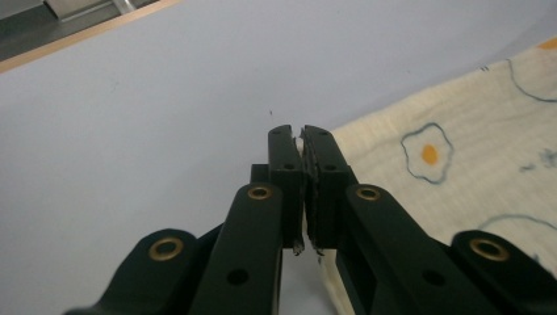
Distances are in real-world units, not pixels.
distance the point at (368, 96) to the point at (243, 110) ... 76 mm
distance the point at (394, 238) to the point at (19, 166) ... 187 mm
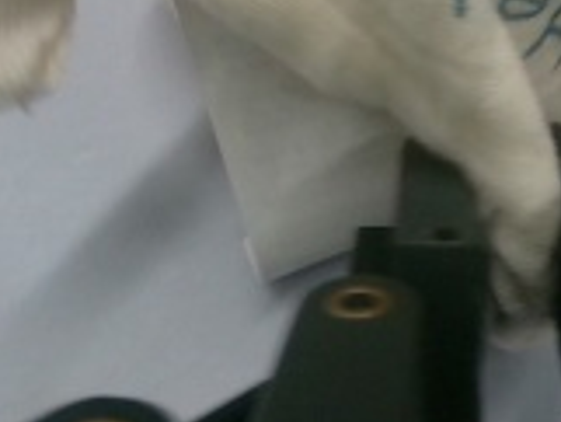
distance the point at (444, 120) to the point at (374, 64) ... 10 mm
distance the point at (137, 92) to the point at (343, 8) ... 52 mm
